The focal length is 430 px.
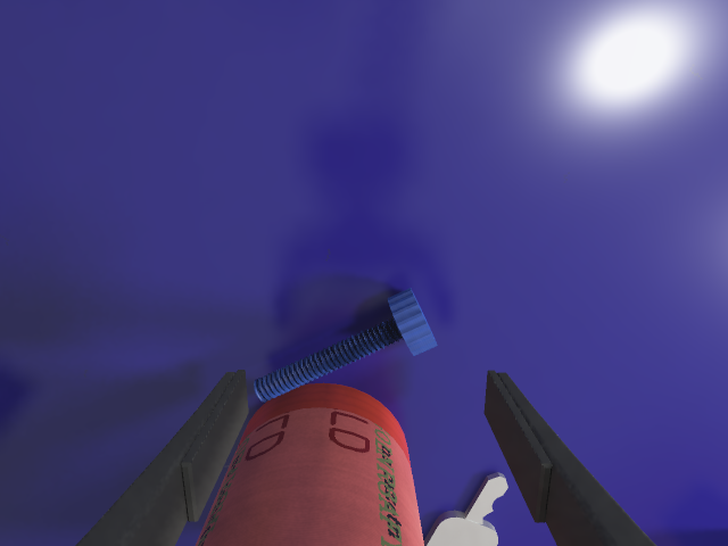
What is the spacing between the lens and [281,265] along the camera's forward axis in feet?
0.44

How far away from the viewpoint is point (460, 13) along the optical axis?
117 mm

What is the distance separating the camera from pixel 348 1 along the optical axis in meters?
0.12

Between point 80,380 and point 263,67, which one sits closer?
point 263,67

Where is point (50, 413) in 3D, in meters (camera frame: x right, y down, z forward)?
(-0.108, 0.048, 0.147)

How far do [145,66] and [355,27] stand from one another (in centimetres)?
6.0

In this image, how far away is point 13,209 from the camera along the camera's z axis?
129 millimetres

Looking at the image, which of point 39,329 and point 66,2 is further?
point 39,329

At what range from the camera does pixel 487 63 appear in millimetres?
120

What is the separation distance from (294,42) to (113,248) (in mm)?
82

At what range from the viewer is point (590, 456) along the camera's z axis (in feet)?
0.50

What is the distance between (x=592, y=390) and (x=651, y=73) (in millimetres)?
101

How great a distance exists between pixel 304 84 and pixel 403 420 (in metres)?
0.11

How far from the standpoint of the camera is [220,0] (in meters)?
0.12

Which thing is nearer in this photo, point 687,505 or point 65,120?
point 65,120

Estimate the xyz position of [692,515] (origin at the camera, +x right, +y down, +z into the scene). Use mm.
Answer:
(124, 91, 160)

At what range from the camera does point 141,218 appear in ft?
0.43
